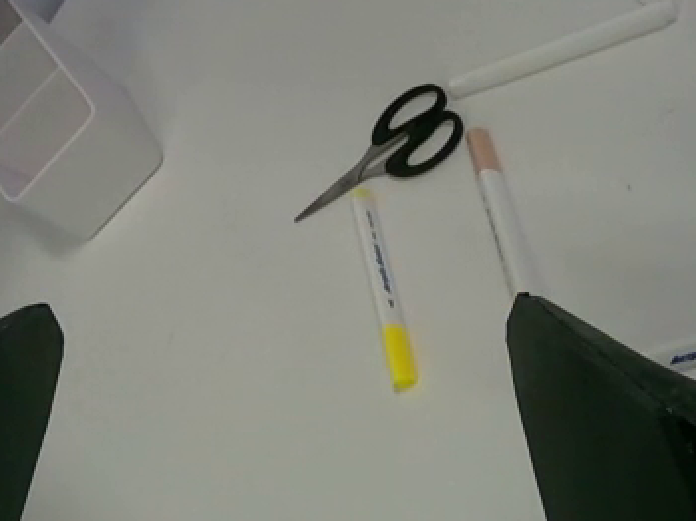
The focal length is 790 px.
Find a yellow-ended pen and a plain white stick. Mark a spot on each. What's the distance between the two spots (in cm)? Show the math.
Yellow-ended pen: pixel (396, 343), depth ≈ 38.8 cm
Plain white stick: pixel (649, 18), depth ≈ 38.8 cm
Difference in the image plane ≈ 20.4 cm
Depth difference = 38.8 − 38.8 = 0.0 cm
Straight-line distance = √(difference in the image plane² + depth difference²) = √(20.4² + 0.0²) = 20.4 cm
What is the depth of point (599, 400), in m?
0.102
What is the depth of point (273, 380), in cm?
42.9
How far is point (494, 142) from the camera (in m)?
0.416
